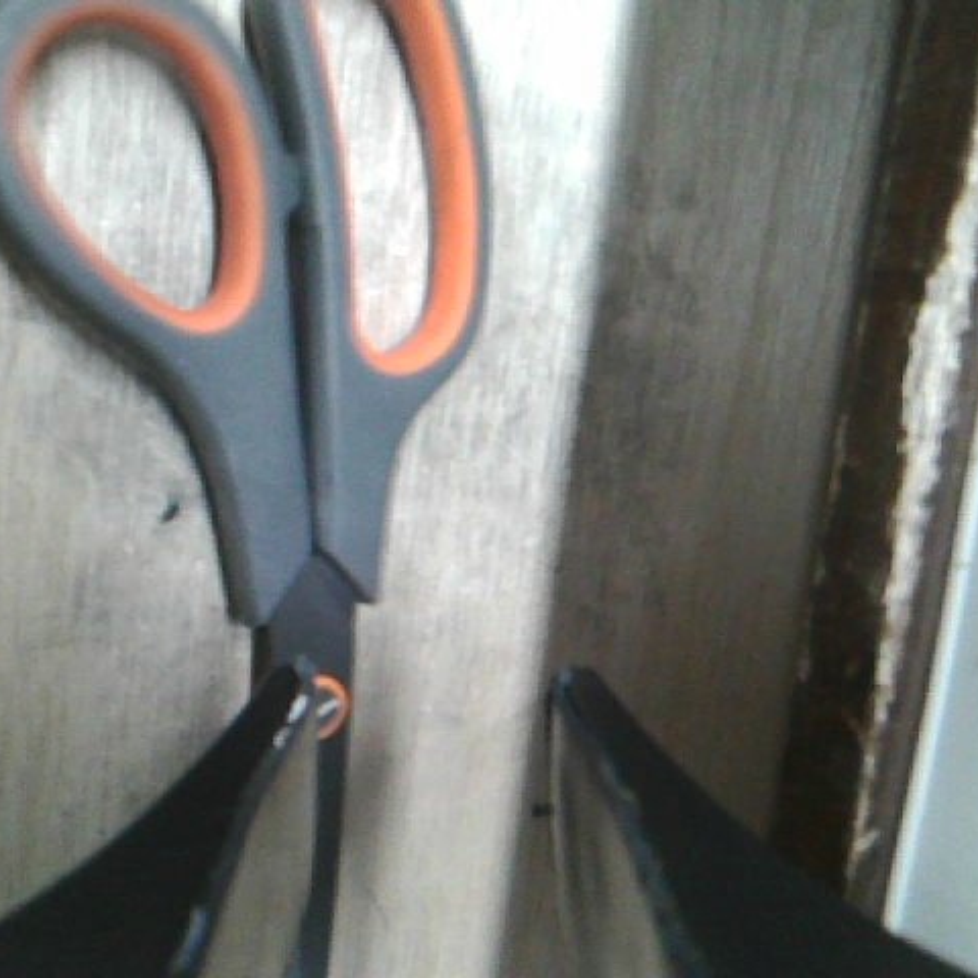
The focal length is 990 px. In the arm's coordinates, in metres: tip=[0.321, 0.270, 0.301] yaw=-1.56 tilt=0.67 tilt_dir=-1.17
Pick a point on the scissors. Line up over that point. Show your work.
Scissors: pixel (294, 408)
Going straight down, the gripper lands at: (235, 624)
Error right in the picture ~ 0.010 m
Error up in the picture ~ 0.037 m
Picture right, in the arm's axes = (cos(yaw), sin(yaw)) = (cos(-1.56), sin(-1.56)) = (0.011, -1.000)
Picture up, in the arm's axes = (-sin(yaw), cos(yaw)) = (1.000, 0.011)
Move = error right * picture right + error up * picture up = 0.010 * (0.011, -1.000) + 0.037 * (1.000, 0.011) = (0.037, -0.010) m
Target = tip + move = (0.321, 0.270) + (0.037, -0.010) = (0.358, 0.260) m
Length of the move = sqrt(0.037**2 + (-0.010)**2) = 0.038 m
Already lined up (within 0.02 m)? 0.038 >= 0.02, so no
